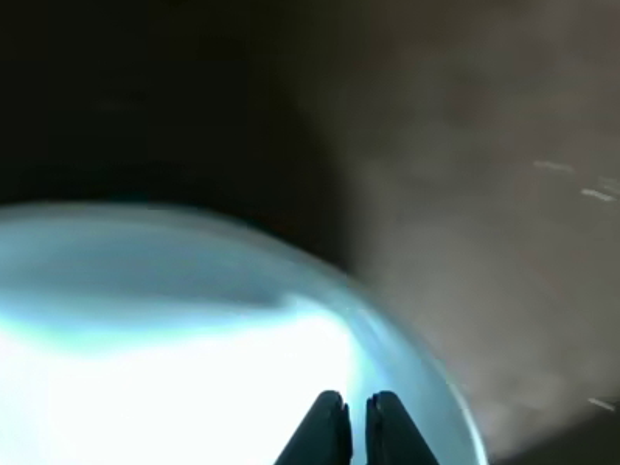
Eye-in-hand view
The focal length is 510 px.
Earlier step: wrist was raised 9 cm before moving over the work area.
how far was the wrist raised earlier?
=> 9 cm
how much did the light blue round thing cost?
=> Can't tell from the photo
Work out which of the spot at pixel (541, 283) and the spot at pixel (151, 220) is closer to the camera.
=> spot at pixel (151, 220)
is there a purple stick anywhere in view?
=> No, there's no purple stick in view.
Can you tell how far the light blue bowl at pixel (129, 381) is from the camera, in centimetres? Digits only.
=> 11.1
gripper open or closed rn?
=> Nearly closed, small gap between tips
